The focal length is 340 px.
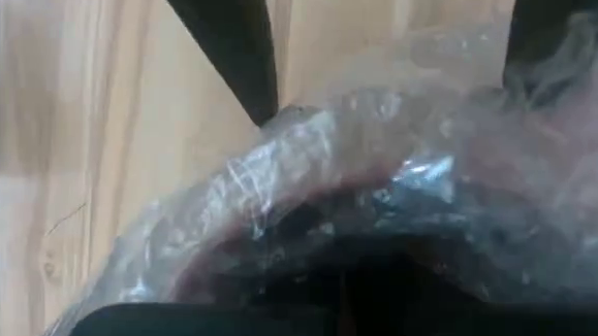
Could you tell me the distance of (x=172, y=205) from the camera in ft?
0.450

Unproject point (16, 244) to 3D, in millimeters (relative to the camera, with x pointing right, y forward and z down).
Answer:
(-126, 151, 34)

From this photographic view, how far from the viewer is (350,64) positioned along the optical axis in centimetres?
13.1

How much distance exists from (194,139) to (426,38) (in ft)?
0.326

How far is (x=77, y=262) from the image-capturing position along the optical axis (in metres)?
0.149

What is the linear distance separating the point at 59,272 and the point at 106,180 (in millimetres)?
49

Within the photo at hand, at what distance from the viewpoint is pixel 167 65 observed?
5.43 inches

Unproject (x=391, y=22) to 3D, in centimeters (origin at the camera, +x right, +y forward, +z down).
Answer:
(3.6, 12.9, -5.6)

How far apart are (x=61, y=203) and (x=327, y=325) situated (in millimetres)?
155

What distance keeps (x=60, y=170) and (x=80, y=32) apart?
0.059m

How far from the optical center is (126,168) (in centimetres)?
14.3

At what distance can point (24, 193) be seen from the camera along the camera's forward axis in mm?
148

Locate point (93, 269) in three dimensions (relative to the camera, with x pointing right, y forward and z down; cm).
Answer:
(-9.1, 14.8, 4.5)

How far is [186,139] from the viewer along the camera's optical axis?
0.459 feet

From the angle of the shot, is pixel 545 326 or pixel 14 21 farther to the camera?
pixel 14 21

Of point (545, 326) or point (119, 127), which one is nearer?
point (545, 326)

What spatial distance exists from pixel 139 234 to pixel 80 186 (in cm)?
3.5

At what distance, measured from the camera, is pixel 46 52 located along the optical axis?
0.142 meters

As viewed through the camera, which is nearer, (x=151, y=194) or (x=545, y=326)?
(x=545, y=326)

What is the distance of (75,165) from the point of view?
0.476ft

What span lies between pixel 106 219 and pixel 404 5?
151mm
